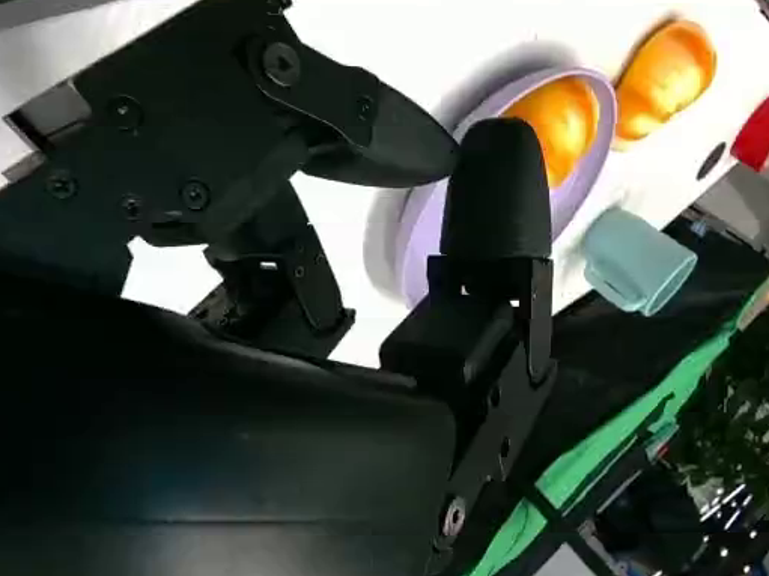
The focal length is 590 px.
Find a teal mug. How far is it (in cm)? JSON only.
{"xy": [637, 266], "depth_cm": 56.8}
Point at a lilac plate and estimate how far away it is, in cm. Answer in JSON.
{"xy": [420, 226], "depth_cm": 34.8}
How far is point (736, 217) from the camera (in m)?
2.075
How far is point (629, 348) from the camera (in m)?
1.068
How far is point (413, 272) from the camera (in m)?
0.360
